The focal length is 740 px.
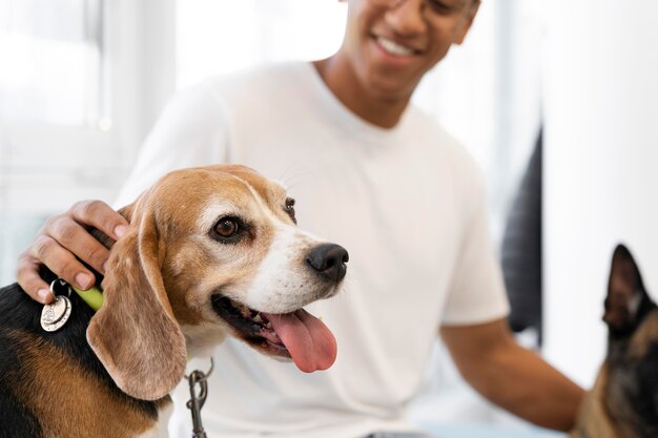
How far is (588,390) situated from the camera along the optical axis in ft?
6.07

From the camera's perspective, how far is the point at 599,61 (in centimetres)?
250

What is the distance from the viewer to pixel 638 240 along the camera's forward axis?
2.32 metres

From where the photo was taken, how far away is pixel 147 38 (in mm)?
1290

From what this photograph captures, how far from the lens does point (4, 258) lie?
48.7 inches

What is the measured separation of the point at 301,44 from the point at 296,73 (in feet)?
0.65

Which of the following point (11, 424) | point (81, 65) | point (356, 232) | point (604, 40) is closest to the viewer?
point (11, 424)

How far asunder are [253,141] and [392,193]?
0.90ft

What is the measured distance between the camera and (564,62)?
277 cm

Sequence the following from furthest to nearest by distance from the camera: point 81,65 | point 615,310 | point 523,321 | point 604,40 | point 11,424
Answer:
point 523,321 → point 604,40 → point 615,310 → point 81,65 → point 11,424

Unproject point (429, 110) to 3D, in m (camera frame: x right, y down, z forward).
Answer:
(0.47, -0.50, 3.44)

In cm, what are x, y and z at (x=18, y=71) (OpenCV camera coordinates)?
(-56, -26, 133)

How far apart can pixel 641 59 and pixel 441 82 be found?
1402 millimetres

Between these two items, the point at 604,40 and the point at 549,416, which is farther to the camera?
the point at 604,40

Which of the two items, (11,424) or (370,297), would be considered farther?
(370,297)

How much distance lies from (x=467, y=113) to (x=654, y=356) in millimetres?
2272

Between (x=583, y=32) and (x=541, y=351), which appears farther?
(x=541, y=351)

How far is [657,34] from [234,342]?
1.70m

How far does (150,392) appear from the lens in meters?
0.76

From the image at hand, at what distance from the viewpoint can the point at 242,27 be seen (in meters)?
1.49

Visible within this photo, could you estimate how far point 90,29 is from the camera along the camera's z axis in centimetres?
128

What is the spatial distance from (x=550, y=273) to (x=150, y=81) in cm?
202

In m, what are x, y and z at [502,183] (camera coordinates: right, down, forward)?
(0.97, -0.20, 4.14)
